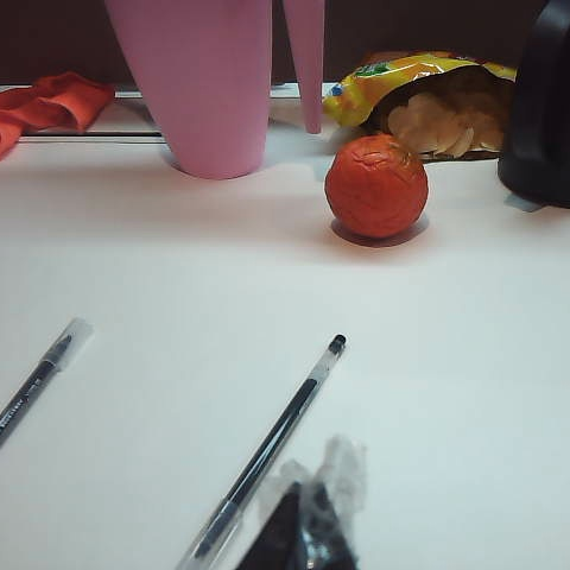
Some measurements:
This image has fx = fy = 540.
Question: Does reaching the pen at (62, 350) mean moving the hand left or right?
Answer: To reach the pen at (62, 350), the hand has to go left.

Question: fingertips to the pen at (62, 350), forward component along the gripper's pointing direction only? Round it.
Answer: The along-axis distance from the fingertips to the pen at (62, 350) works out to 7 in.

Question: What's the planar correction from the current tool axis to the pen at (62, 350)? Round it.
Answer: To center the pen at (62, 350) on the tool axis, the gripper moves 7 in left and 5 in down.

